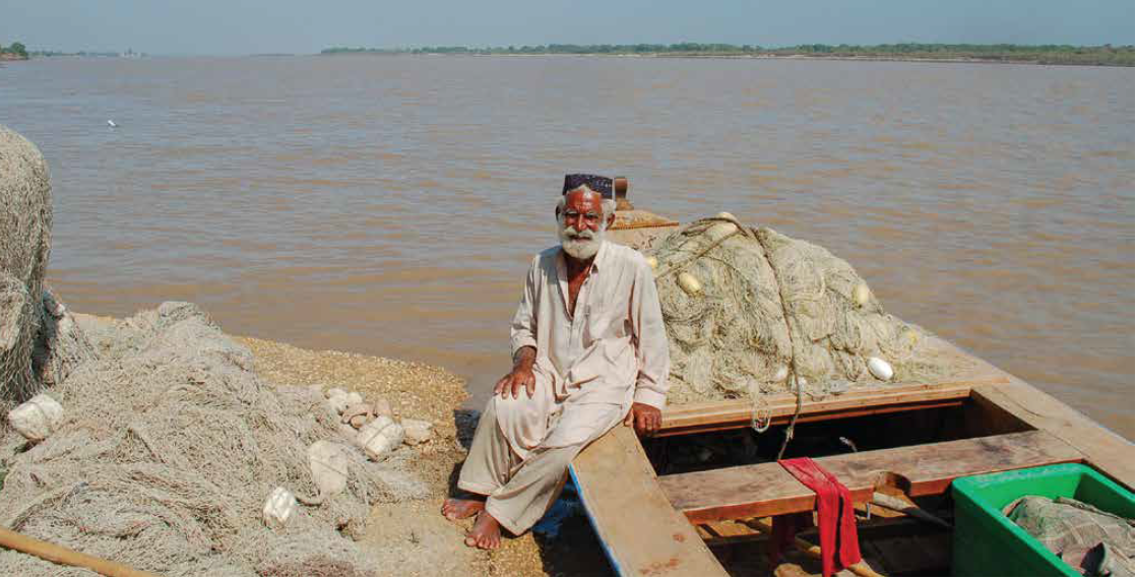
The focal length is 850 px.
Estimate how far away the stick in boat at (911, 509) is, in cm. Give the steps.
Opposite edges: (871, 499), (952, 525)
Real span ≈ 37.1 cm
Apparent span = √((952 − 871)² + (525 − 499)²) = 85 px
Depth = focal length × real span / apparent span = 850 × 37.1 / 85 = 371.0 cm
